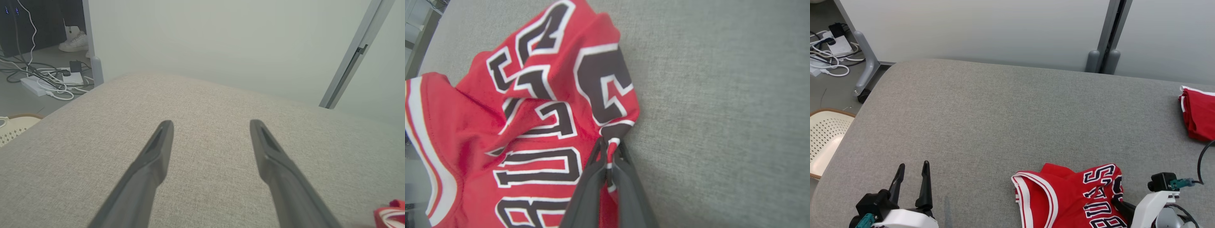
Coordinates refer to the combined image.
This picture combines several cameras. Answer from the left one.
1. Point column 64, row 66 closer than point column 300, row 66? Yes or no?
No.
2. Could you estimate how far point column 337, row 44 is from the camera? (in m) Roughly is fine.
0.61 m.
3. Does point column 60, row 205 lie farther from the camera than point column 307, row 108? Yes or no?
No.
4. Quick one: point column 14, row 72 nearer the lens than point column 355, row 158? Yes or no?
No.
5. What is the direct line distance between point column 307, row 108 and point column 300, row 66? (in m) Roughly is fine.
0.32 m.
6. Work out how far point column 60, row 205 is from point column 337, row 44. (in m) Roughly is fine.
0.79 m.
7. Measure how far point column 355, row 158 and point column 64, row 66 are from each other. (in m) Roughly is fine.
1.74 m.
